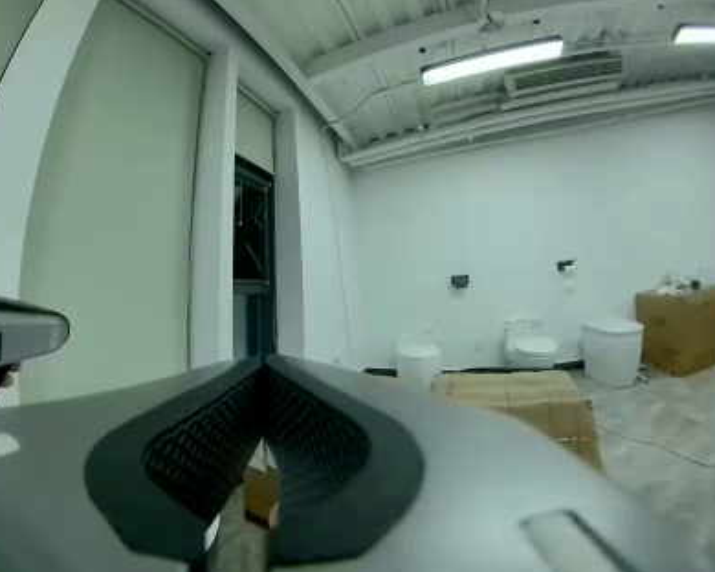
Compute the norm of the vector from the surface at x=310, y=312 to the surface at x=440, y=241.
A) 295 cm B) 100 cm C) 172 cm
C
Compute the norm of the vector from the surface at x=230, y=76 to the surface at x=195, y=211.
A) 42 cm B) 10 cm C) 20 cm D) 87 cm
D
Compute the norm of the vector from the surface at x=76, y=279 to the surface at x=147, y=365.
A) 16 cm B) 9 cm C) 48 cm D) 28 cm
C
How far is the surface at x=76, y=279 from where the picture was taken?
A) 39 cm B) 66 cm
B
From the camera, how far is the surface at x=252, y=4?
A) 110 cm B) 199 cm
A
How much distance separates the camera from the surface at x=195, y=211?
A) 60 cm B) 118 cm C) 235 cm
B
